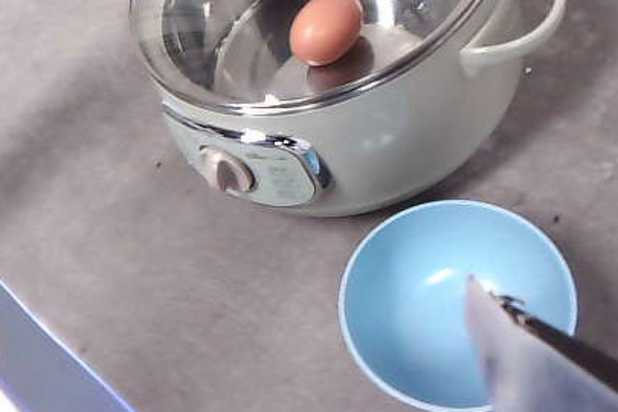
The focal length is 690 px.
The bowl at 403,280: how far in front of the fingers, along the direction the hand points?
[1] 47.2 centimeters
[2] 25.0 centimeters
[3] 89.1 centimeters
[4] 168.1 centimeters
[2]
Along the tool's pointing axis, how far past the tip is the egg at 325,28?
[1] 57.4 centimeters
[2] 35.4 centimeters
[2]
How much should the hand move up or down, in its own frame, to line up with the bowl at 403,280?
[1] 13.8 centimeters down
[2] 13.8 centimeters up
[1]
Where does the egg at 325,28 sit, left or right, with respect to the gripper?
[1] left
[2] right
[2]
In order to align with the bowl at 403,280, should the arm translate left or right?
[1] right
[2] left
[1]
